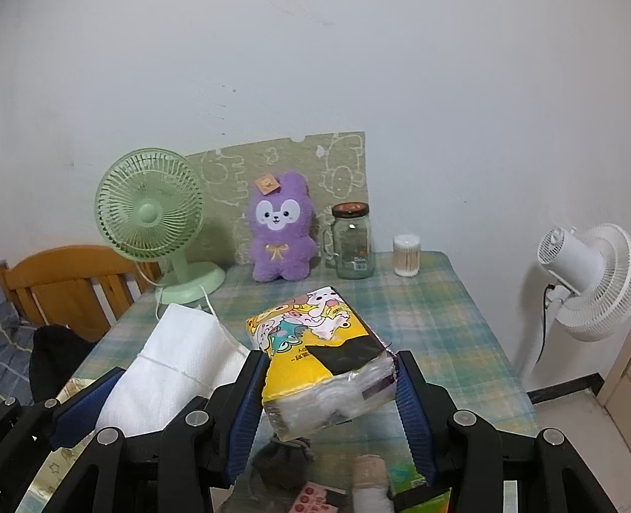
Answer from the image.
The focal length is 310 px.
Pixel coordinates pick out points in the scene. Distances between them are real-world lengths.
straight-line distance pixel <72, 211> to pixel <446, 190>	102 cm
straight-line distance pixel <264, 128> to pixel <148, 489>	66 cm
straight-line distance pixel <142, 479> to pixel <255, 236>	59 cm
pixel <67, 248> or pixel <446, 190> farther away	Pixel <67, 248>
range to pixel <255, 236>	63 cm
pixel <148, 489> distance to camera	6 cm
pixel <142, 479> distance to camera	6 cm
